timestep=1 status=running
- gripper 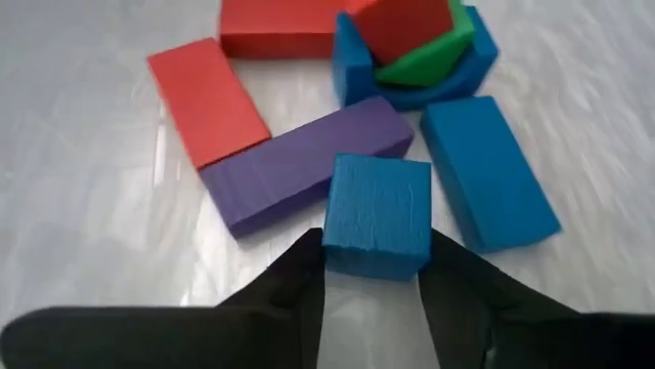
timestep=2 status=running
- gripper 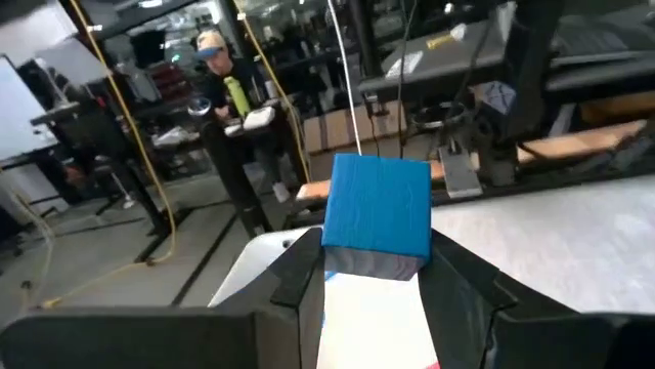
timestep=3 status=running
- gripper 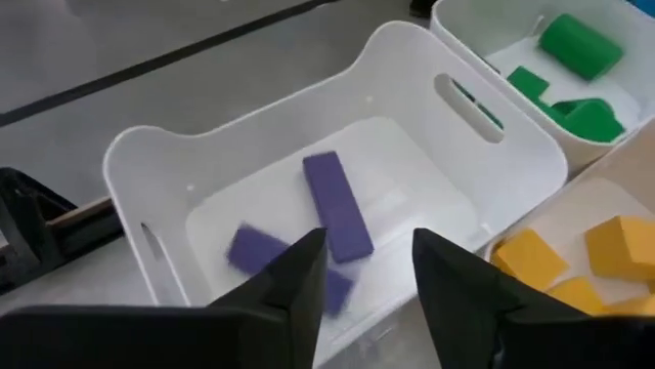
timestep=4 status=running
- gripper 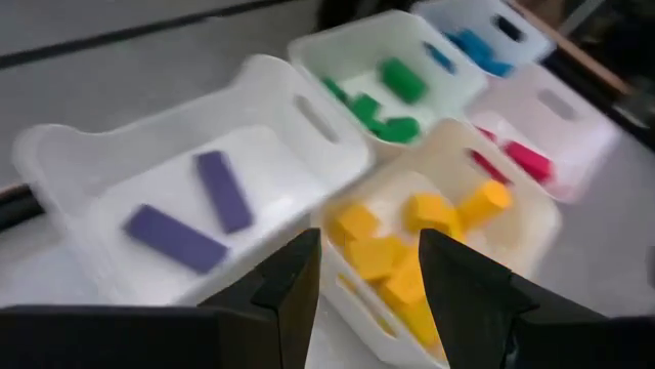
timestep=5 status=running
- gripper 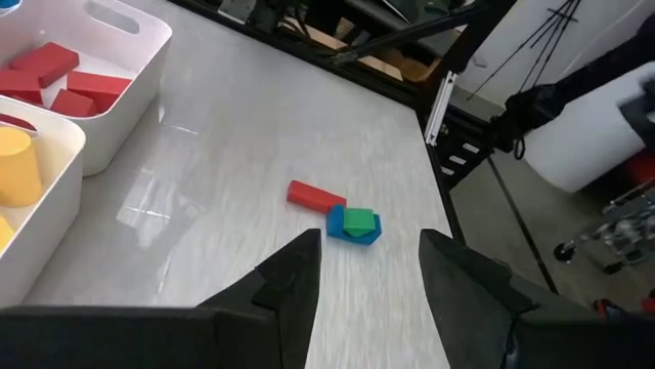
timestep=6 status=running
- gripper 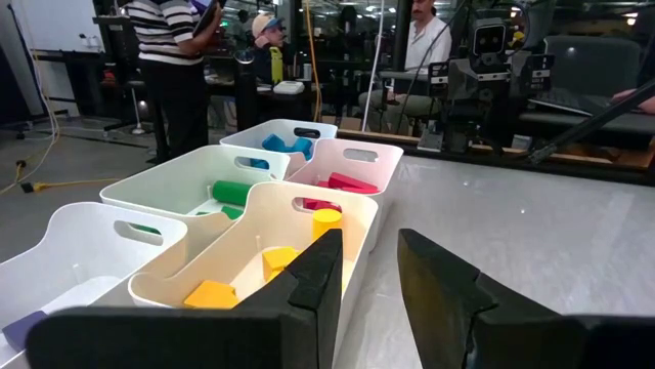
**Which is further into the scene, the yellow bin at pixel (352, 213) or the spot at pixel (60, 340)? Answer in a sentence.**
Of the yellow bin at pixel (352, 213) and the spot at pixel (60, 340), the one sitting further away is the yellow bin at pixel (352, 213).

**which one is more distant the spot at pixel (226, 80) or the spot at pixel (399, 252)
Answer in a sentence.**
Of the pair the spot at pixel (226, 80) and the spot at pixel (399, 252), the one farther out is the spot at pixel (226, 80).

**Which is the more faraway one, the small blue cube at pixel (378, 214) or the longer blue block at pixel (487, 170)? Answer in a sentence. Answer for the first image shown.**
Ranking the small blue cube at pixel (378, 214) and the longer blue block at pixel (487, 170) by depth, the farther comes out as the longer blue block.

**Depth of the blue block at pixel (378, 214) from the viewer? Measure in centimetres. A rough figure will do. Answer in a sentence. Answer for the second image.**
The z-distance from the camera to the blue block at pixel (378, 214) is 10 centimetres.

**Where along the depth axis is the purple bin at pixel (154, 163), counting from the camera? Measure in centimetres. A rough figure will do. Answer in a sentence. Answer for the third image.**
The estimated depth of the purple bin at pixel (154, 163) from the camera is 18 centimetres.

